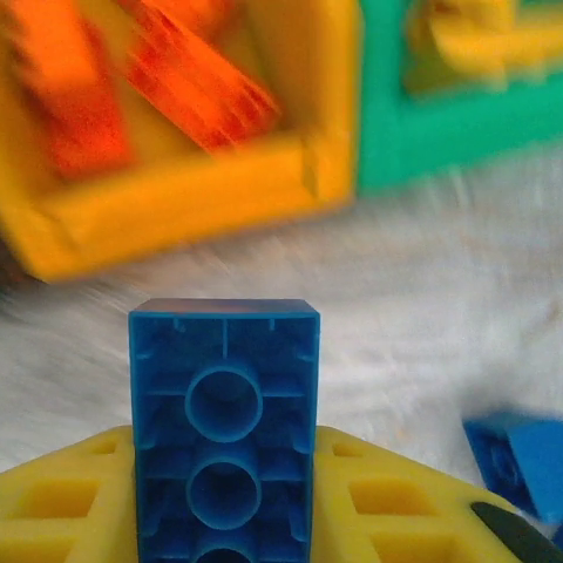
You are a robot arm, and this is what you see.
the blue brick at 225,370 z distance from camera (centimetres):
7
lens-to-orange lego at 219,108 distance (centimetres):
18
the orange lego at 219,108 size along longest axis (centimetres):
6
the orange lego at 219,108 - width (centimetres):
3
